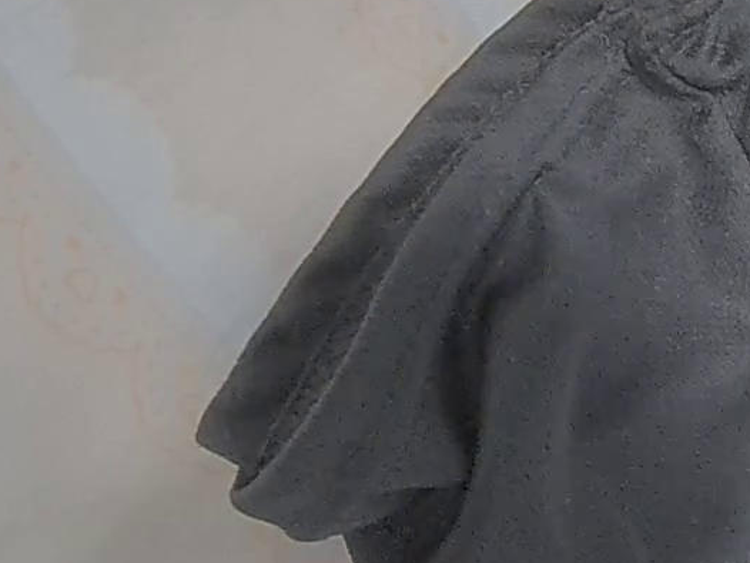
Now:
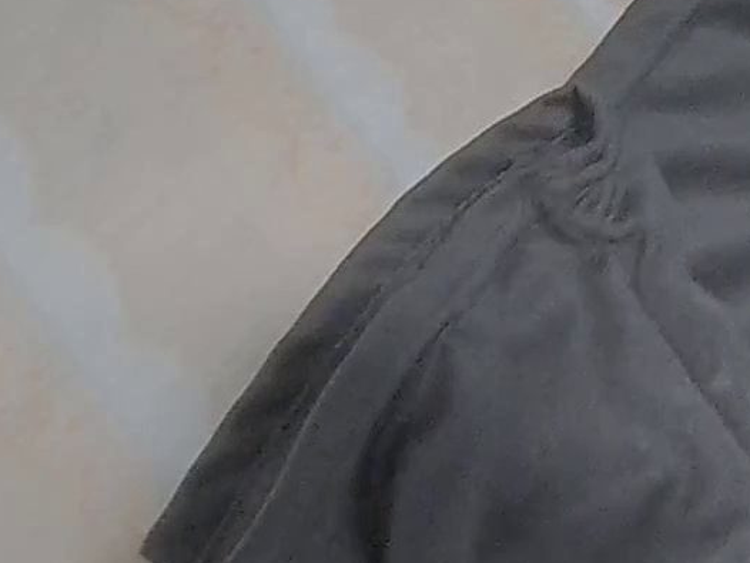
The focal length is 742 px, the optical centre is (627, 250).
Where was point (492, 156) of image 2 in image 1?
[580, 0]
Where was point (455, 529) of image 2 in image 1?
[549, 406]
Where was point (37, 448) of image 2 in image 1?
[81, 323]
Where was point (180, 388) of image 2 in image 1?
[240, 252]
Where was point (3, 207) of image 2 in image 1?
[41, 61]
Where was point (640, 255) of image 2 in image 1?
[748, 105]
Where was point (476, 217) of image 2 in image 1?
[564, 67]
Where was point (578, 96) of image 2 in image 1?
out of view
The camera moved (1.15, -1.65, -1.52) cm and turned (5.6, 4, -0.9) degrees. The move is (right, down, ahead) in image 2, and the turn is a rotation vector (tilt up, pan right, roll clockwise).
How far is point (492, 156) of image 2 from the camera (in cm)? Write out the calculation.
In image 1: (580, 0)
Lens distortion: too large to triangulate
Depth ≈ 17.9 cm
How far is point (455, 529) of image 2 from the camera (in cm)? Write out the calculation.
In image 1: (549, 406)
Lens distortion: too large to triangulate
Depth ≈ 15.2 cm
